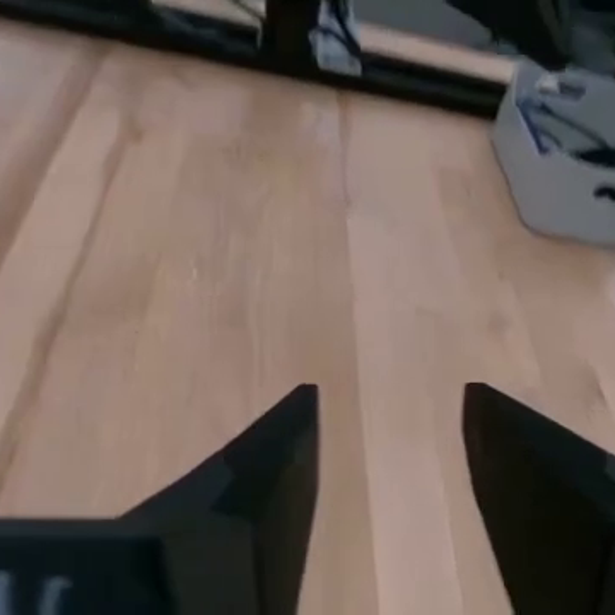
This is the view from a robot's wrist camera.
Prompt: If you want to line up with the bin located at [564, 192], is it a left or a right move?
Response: Going by the photo, right.

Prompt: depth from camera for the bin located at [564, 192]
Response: The bin located at [564, 192] sits about 0.481 metres away.

